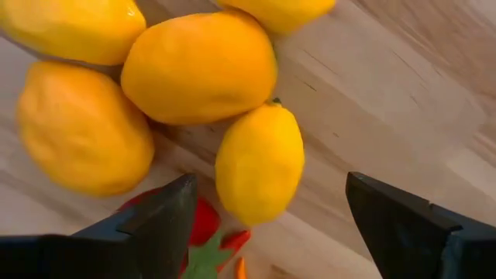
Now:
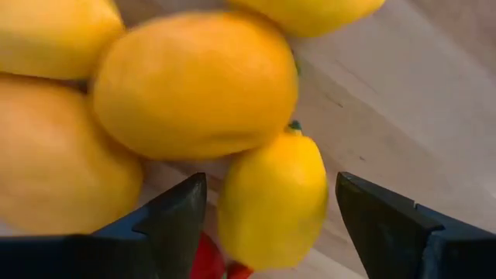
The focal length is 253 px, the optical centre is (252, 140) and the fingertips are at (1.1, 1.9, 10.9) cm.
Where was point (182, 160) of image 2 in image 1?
[189, 121]
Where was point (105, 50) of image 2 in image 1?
[132, 42]
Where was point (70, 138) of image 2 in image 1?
[104, 106]
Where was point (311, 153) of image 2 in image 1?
[289, 119]
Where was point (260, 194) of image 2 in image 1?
[248, 153]
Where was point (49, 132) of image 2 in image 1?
[89, 102]
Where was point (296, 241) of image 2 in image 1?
[280, 195]
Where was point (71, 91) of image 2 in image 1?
[104, 75]
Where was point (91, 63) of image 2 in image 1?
[121, 52]
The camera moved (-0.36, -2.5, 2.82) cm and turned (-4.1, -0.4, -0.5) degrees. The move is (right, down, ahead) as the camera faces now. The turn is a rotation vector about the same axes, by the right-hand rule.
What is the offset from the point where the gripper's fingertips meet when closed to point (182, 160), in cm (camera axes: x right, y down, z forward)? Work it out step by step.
Match in image 1: (189, 121)
Lens distortion: small
Corrected for the turn = (189, 121) rotated by (4.1, 0.4, 0.5) degrees = (191, 102)
Disparity in y = 102 - 160 = -58 px
Pixels from centre = 102 - 140 = -38 px
Depth = (focal length · move down - pixels from centre · move ahead) / disparity = (253 · (-2.5) - (-38) · 2.82) / (-58) = (-632.5 - (-107.16)) / (-58) = -525.34 / (-58) = 9.1 cm
Right of the camera = (x - centre x) · depth / focal length = (182 - 252) · 9.1 / 253 = -2.5 cm
Down from the camera = (y - centre y) · depth / focal length = (160 - 140) · 9.1 / 253 = 0.7 cm
From the fingertips = (right, down, depth) - fingertips = (-2.5, 0.7, 9.1) - (1.1, 1.9, 10.9) = (-3.6, -1.2, -1.8) cm
Would the fingertips close on that exact spot? maybe
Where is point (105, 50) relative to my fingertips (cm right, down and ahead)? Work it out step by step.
Match in image 1: (132, 42)
Lens distortion: small
Corrected for the turn = (132, 42) rotated by (4.1, 0.4, 0.5) degrees = (131, 20)
Disparity in y = 20 - 50 = -30 px
Pixels from centre = 20 - 140 = -120 px
Depth = (focal length · move down - pixels from centre · move ahead) / disparity = (253 · (-2.5) - (-120) · 2.82) / (-30) = (-632.5 - (-338.4)) / (-30) = -294.1 / (-30) = 9.8 cm
Right of the camera = (x - centre x) · depth / focal length = (105 - 252) · 9.8 / 253 = -5.7 cm
Down from the camera = (y - centre y) · depth / focal length = (50 - 140) · 9.8 / 253 = -3.5 cm
From the fingertips = (right, down, depth) - fingertips = (-5.7, -3.5, 9.8) - (1.1, 1.9, 10.9) = (-6.8, -5.4, -1.1) cm
Would the fingertips close on that exact spot? no
